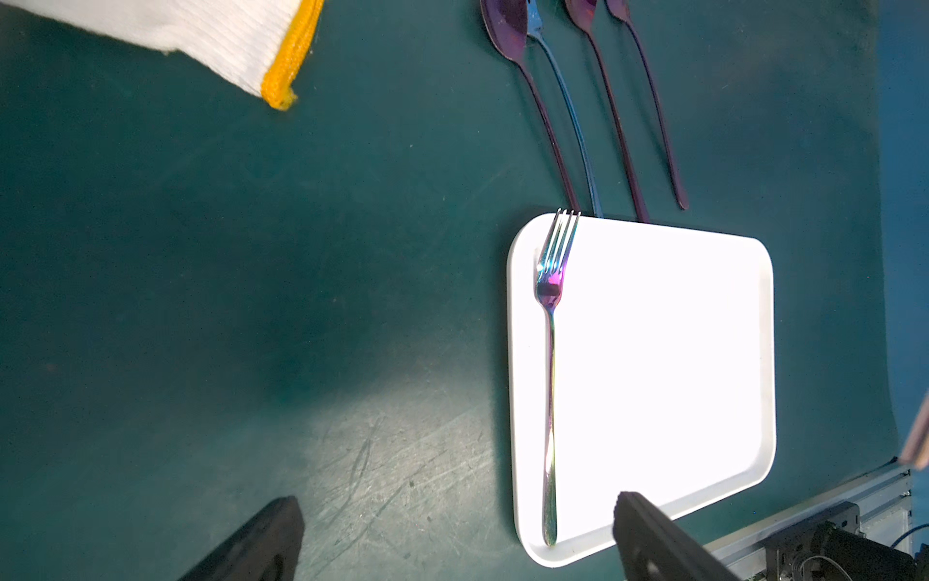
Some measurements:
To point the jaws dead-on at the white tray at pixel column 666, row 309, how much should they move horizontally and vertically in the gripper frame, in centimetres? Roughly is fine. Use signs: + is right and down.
[17, 4]
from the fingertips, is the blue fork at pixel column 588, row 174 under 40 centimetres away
Yes
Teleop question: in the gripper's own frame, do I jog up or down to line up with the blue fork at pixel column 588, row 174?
up
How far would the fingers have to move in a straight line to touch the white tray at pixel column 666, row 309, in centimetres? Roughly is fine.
25
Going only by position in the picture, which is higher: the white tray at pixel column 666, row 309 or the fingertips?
The white tray at pixel column 666, row 309
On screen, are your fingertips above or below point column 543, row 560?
Above
